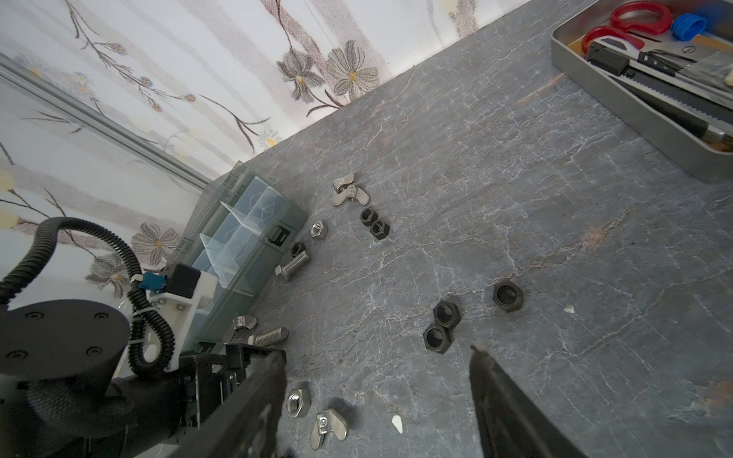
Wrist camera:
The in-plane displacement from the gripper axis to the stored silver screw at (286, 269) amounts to 12.4 cm to the left and 13.9 cm down.
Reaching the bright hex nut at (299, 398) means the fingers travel 7.9 cm to the left, 19.3 cm down and 10.4 cm forward.
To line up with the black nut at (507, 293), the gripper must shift right.
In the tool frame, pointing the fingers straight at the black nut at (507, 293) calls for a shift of 11.2 cm to the right and 6.1 cm down.
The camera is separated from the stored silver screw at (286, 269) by 37.1 cm.
